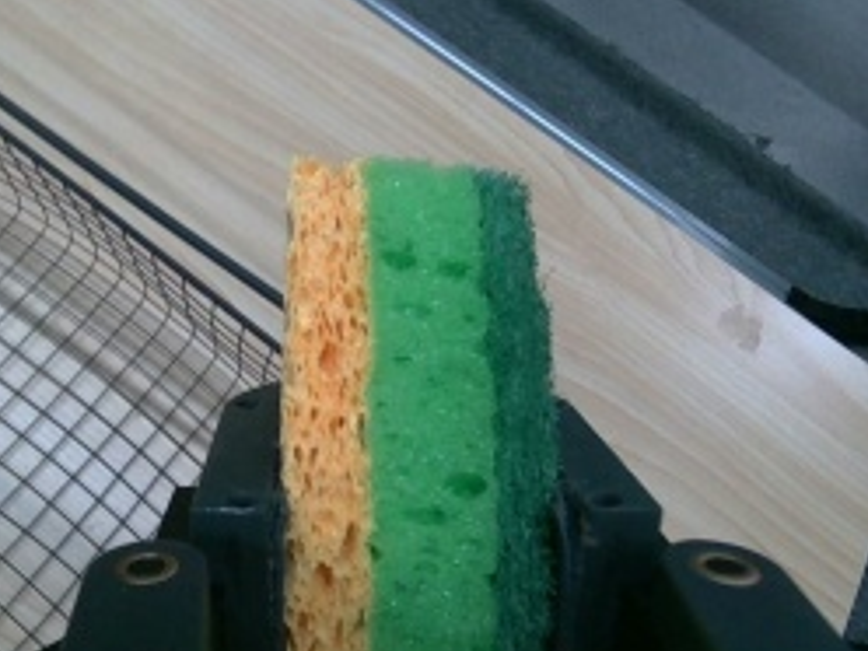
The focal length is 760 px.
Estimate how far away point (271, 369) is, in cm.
32.6
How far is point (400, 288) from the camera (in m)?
0.080
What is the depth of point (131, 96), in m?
0.358
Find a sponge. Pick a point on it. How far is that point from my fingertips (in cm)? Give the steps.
Where the fingertips would meet: at (387, 439), depth ≈ 11.2 cm
Sponge: at (418, 414), depth ≈ 7.7 cm
Ahead = object depth - fingertip depth = 7.7 - 11.2 = -3.5 cm
Right of the fingertips ≈ 0.0 cm
Down from the fingertips ≈ -0.5 cm
Total distance = √(ahead² + right² + down²) = √((-3.5)² + 0.0² + (-0.5)²) = 3.5 cm
